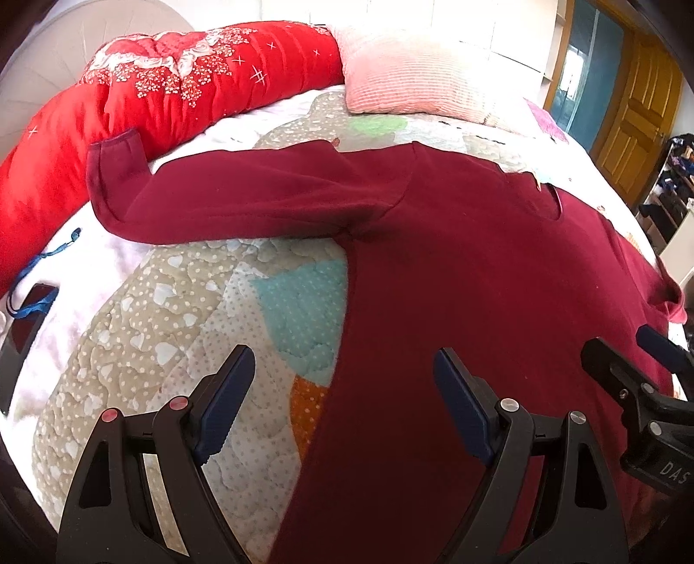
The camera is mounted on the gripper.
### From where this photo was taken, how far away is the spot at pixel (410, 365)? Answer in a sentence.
It's 13.1 cm away.

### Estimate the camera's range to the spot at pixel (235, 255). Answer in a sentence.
That's 18.4 cm.

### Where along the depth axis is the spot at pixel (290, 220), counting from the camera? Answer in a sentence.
It's roughly 17.3 cm from the lens.

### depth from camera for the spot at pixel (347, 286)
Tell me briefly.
Somewhere near 17.2 cm.

